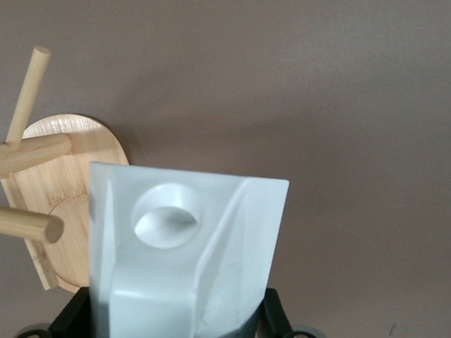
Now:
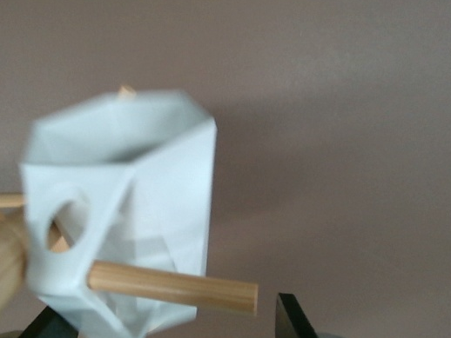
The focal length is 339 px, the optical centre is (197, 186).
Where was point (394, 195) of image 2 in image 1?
[368, 166]
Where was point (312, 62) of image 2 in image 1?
[280, 28]
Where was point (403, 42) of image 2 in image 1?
[381, 4]
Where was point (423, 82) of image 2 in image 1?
[403, 48]
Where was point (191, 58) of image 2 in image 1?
[155, 25]
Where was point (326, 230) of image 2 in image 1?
[294, 200]
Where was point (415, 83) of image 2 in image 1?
[394, 49]
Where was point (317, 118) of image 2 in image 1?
[285, 86]
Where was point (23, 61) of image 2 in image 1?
out of view
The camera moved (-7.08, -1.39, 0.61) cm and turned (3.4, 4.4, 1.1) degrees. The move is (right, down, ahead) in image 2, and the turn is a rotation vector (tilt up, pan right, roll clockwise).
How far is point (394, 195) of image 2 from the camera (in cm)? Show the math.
Match in image 1: (368, 166)
Lens distortion: small
With the camera's turn undone = (368, 166) rotated by (-3.4, -4.4, -1.1) degrees = (336, 184)
Shift in x = 336 - 394 = -58 px
Pixels from centre = 336 - 197 = 139 px
Depth = (focal length * move right - pixels from centre * move ahead) / shift = (339 * (-7.08) - 139 * 0.61) / (-58) = (-2400.12 - 84.79) / (-58) = -2484.91 / (-58) = 42.8 cm
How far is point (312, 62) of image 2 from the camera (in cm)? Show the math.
Match in image 1: (280, 28)
Lens distortion: small
With the camera's turn undone = (280, 28) rotated by (-3.4, -4.4, -1.1) degrees = (248, 53)
Shift in x = 248 - 312 = -64 px
Pixels from centre = 248 - 197 = 51 px
Depth = (focal length * move right - pixels from centre * move ahead) / shift = (339 * (-7.08) - 51 * 0.61) / (-64) = (-2400.12 - 31.11) / (-64) = -2431.23 / (-64) = 38.0 cm
